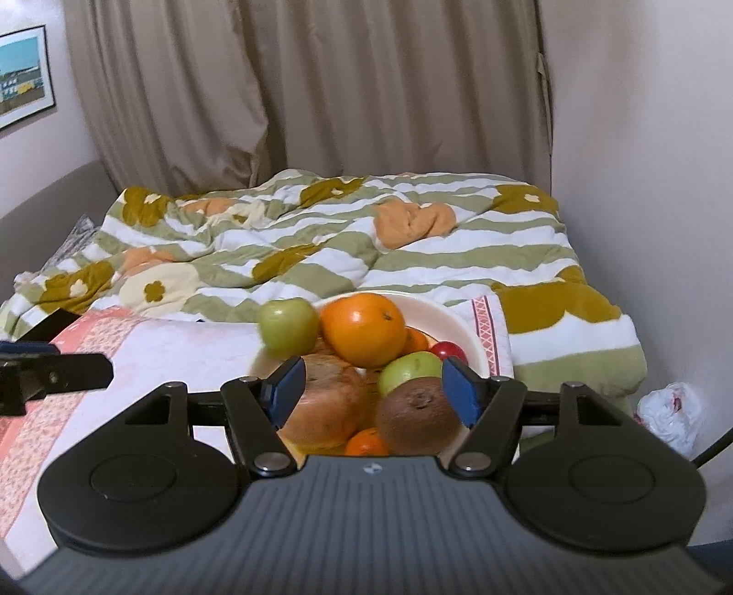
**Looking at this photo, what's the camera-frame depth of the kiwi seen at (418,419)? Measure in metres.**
0.176 m.

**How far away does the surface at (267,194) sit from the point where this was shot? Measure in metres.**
1.236 m.

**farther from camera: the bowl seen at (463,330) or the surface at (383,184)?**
The surface at (383,184).

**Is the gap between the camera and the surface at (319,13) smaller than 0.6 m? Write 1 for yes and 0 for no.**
0

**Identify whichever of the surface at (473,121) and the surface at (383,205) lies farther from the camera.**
The surface at (473,121).

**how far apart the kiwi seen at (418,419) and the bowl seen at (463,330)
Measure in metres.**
0.124 m.

